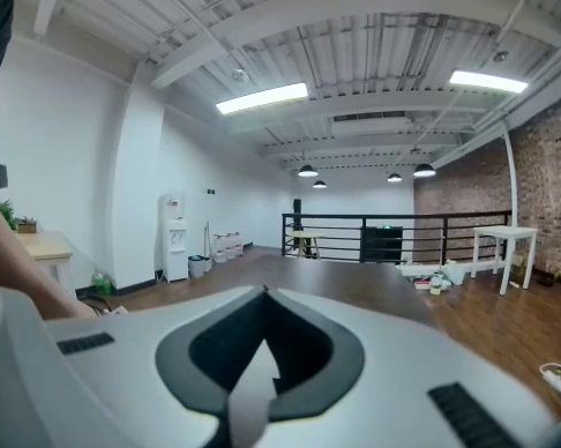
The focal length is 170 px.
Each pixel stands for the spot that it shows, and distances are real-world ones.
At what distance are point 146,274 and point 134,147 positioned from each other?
1597 millimetres

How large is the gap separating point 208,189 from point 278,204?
327.7cm

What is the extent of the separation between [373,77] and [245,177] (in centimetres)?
337.8

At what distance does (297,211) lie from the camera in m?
4.346

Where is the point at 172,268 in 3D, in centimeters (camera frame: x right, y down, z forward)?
(-150.6, 67.1, 221.3)

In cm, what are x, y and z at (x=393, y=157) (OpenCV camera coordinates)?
(352.7, -193.9, 467.5)

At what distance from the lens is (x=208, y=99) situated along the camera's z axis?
2471 mm

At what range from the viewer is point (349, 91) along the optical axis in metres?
2.343

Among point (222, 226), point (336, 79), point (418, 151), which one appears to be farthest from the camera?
point (418, 151)

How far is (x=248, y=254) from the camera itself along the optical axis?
413.6 centimetres

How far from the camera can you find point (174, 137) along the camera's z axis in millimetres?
2250

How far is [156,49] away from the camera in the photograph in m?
1.166

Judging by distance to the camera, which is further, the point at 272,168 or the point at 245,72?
the point at 272,168

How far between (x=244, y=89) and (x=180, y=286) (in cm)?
318.7

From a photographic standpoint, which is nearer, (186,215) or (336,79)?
(336,79)

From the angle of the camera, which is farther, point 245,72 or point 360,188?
point 360,188

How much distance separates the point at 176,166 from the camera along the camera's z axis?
7.801 ft

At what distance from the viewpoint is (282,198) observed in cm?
630.5

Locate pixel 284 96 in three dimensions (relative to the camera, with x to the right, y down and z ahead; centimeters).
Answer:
(6.9, -147.3, 170.0)

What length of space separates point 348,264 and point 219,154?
3245 millimetres

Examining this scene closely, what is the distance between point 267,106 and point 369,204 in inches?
164.37

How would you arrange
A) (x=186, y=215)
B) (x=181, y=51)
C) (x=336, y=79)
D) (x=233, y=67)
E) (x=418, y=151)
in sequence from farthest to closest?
(x=418, y=151) → (x=186, y=215) → (x=336, y=79) → (x=233, y=67) → (x=181, y=51)

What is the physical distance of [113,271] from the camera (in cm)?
148.5
